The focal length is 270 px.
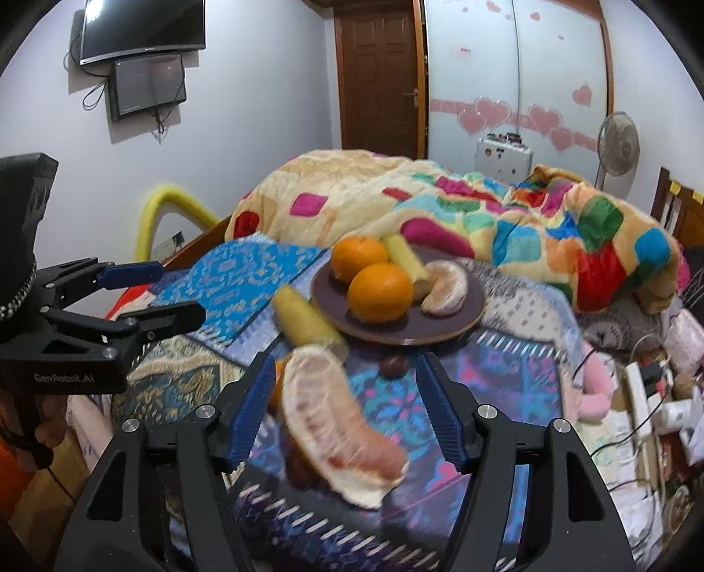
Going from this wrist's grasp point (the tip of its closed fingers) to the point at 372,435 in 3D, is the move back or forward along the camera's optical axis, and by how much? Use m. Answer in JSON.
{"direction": "forward", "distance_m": 0.024}

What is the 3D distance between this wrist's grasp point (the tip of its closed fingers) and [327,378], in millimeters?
43

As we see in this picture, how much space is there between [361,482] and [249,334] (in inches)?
7.41

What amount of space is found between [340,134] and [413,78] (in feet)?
3.214

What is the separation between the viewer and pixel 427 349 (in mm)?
239

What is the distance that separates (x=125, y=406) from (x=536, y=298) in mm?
471

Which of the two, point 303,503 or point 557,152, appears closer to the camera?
point 303,503

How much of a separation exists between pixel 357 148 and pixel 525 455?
294.8 centimetres

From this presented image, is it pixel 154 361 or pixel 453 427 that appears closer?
pixel 453 427

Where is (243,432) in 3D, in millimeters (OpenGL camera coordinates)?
(-31, -43, -70)

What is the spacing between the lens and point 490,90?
1.317 meters

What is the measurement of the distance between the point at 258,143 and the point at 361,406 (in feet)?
6.280

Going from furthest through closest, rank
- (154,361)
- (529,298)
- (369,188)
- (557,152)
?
(557,152) → (369,188) → (529,298) → (154,361)

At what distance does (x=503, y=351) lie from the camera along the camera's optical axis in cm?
22.6

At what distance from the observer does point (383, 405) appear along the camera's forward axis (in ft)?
0.643

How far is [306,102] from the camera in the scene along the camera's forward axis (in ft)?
6.472

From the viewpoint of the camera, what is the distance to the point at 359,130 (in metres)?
2.435

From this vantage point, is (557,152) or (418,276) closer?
(418,276)

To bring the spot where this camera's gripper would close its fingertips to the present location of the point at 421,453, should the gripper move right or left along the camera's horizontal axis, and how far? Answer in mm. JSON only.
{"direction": "right", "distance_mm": 53}

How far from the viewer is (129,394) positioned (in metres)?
0.191

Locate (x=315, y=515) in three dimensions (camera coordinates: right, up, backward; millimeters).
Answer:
(-18, -138, -125)

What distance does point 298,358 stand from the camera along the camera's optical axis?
0.166 metres

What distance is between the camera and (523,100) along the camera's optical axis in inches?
48.75

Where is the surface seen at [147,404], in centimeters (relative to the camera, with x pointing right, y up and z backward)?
(-18.0, -10.3, -18.5)

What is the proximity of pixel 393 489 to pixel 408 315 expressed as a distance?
0.566 feet

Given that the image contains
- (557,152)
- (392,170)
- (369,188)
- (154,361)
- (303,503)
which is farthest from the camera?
(557,152)

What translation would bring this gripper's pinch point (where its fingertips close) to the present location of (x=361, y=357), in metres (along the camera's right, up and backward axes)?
(0.014, -0.022, -0.108)
